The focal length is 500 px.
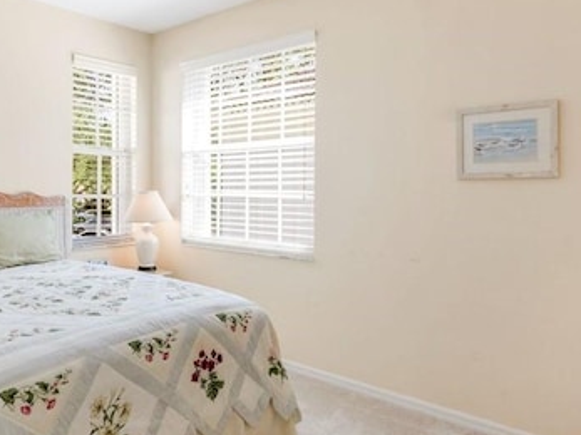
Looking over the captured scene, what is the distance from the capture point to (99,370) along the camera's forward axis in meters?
1.60

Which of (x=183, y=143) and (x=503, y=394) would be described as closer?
(x=503, y=394)

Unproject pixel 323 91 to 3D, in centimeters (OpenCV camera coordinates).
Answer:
(20, -83, 333)

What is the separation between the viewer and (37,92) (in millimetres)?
3436

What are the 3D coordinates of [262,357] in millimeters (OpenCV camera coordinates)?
(-138, 613, 2228)

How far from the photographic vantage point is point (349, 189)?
3.27m

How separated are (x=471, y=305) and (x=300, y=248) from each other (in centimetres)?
113

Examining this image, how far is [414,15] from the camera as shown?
2.99 m

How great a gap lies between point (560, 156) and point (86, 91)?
3242mm

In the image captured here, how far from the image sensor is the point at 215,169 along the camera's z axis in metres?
4.00

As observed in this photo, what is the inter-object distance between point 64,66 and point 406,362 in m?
3.17

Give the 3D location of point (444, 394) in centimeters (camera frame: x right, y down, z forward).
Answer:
(81, 96, 295)

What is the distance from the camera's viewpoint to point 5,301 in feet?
6.75

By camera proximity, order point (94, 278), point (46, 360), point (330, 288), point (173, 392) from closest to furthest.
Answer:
point (46, 360) → point (173, 392) → point (94, 278) → point (330, 288)

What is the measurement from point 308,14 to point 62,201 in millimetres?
2252

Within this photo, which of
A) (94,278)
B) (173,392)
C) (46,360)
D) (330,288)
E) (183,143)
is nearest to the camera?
(46,360)

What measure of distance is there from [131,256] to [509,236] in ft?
9.43

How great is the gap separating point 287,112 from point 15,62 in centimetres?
198

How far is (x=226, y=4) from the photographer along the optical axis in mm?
3695

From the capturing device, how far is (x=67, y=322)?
5.91 feet

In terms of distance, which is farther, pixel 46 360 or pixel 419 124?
pixel 419 124

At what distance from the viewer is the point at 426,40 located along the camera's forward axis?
2950 millimetres

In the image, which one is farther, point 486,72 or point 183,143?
point 183,143
